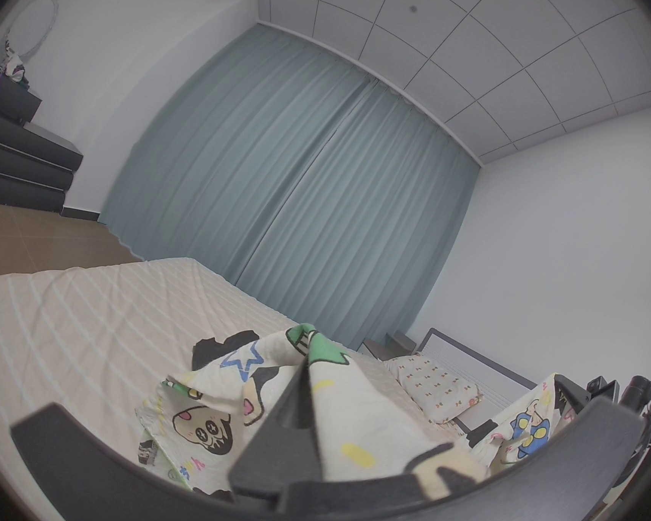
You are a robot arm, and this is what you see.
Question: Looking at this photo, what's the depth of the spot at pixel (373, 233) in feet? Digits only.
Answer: 5.7

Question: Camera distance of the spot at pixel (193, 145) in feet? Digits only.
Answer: 4.6

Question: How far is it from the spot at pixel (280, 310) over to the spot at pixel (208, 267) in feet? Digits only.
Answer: 2.3

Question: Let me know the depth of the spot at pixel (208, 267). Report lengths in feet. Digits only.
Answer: 5.0

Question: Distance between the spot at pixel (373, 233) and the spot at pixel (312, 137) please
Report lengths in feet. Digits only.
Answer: 3.4

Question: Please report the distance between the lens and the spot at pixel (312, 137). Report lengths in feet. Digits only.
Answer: 5.2

